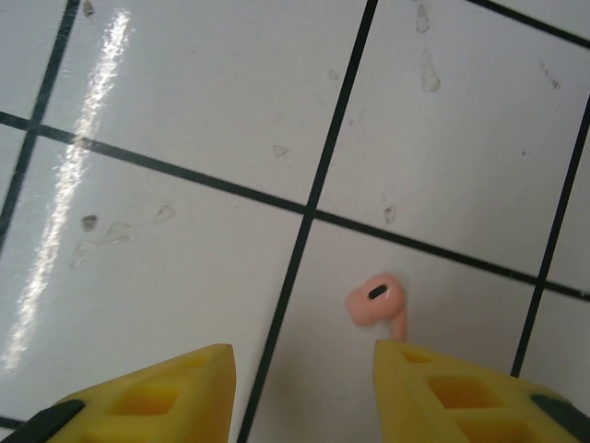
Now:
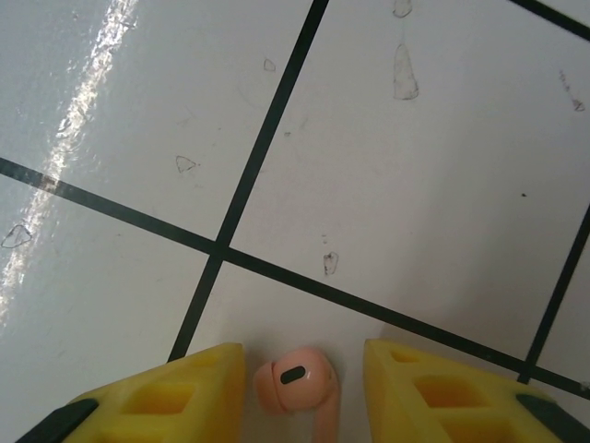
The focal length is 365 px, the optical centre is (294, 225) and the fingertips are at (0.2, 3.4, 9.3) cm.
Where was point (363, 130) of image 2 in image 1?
[403, 115]
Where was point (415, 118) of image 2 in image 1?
[439, 104]
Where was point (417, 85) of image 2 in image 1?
[438, 80]
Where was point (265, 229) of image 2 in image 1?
[341, 193]
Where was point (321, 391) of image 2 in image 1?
[396, 304]
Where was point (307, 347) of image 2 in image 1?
[382, 274]
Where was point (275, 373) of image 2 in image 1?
[363, 294]
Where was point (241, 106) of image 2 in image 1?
[316, 106]
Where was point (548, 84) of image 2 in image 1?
[533, 71]
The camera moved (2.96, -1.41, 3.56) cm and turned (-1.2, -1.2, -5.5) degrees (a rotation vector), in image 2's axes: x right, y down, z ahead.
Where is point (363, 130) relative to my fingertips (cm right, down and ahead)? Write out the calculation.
Same point in image 1: (403, 115)
Lens distortion: small
With the camera's turn undone = (403, 115) rotated by (1.2, 1.2, 5.5) degrees = (423, 117)
Shift in x = 423 - 363 = 60 px
Pixels from centre = 423 - 294 = 129 px
Depth = (focal length * move right - pixels from centre * move ahead) / shift = (365 * 2.96 - 129 * 3.56) / 60 = (1080.4 - 459.24) / 60 = 621.16 / 60 = 10.4 cm
Right of the camera = (x - centre x) * depth / focal length = (363 - 294) * 10.4 / 365 = 2.0 cm
Down from the camera = (y - centre y) * depth / focal length = (130 - 225) * 10.4 / 365 = -2.7 cm
Offset = (right, down, depth) - fingertips = (2.0, -2.7, 10.4) - (0.2, 3.4, 9.3) = (1.8, -6.1, 1.1) cm
Between the fingers? no
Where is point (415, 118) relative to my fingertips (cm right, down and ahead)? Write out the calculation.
Same point in image 1: (439, 104)
Lens distortion: small
With the camera's turn undone = (439, 104) rotated by (1.2, 1.2, 5.5) degrees = (460, 109)
Shift in x = 460 - 415 = 45 px
Pixels from centre = 460 - 294 = 166 px
Depth = (focal length * move right - pixels from centre * move ahead) / shift = (365 * 2.96 - 166 * 3.56) / 45 = (1080.4 - 590.96) / 45 = 489.44 / 45 = 10.9 cm
Right of the camera = (x - centre x) * depth / focal length = (415 - 294) * 10.9 / 365 = 3.6 cm
Down from the camera = (y - centre y) * depth / focal length = (118 - 225) * 10.9 / 365 = -3.2 cm
Offset = (right, down, depth) - fingertips = (3.6, -3.2, 10.9) - (0.2, 3.4, 9.3) = (3.4, -6.6, 1.6) cm
Between the fingers? no
